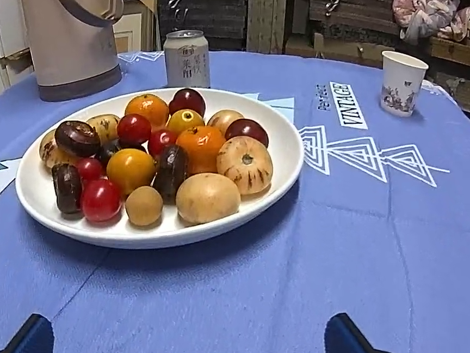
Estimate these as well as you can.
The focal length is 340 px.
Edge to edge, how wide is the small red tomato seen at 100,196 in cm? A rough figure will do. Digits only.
3
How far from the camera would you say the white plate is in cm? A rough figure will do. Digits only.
27
